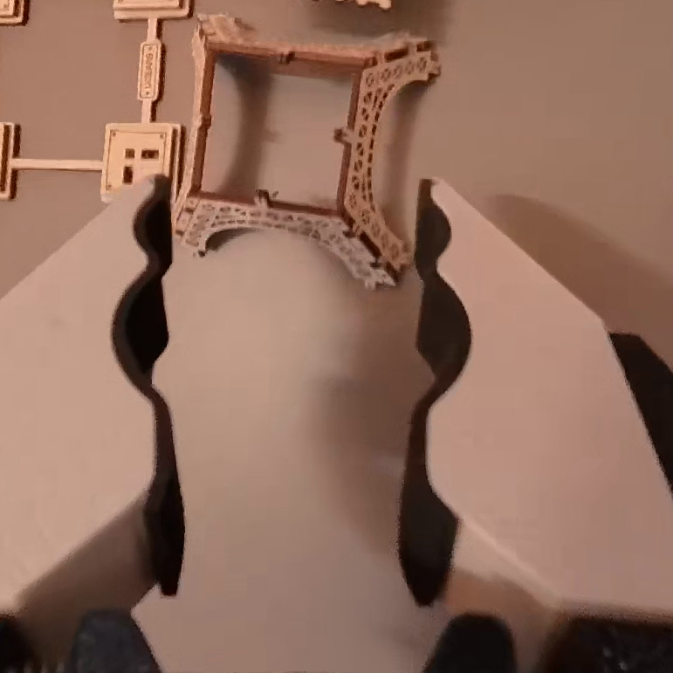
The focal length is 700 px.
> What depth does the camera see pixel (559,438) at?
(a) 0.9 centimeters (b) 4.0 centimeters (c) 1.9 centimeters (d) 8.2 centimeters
(d)
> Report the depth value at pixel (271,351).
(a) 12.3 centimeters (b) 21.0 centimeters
(b)
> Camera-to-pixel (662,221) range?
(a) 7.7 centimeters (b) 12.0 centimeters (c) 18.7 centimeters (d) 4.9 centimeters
(c)
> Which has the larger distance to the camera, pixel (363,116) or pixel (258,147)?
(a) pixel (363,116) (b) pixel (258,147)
(b)
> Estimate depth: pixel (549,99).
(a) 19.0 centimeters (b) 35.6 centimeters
(a)
